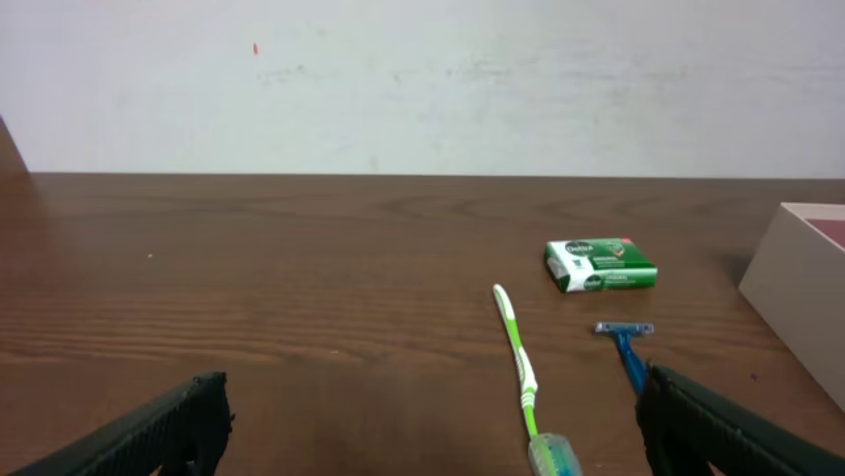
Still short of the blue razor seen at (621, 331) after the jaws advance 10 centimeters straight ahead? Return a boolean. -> True
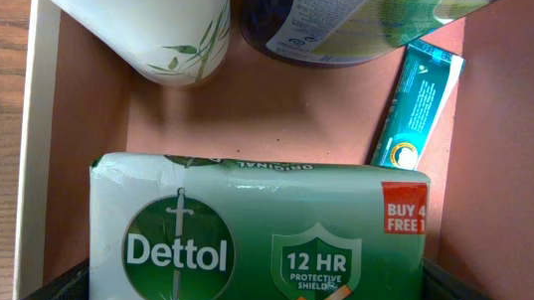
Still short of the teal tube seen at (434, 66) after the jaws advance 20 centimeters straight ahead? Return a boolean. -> False
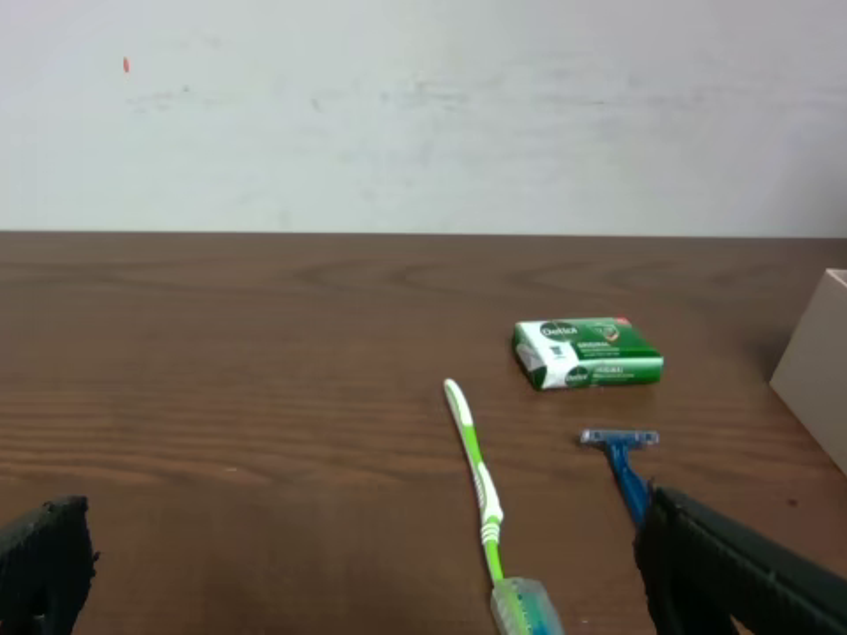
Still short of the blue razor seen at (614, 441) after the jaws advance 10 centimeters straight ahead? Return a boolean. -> True
